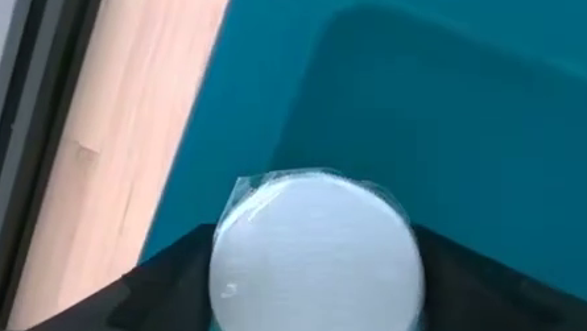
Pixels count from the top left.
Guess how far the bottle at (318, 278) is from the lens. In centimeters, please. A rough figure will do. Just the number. 9
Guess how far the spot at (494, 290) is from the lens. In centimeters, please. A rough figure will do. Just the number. 7
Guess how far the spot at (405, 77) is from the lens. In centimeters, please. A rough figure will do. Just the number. 15
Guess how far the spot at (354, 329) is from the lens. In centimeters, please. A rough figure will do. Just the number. 9
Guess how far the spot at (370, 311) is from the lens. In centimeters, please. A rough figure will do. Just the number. 9
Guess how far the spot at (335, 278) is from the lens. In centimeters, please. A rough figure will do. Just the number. 9
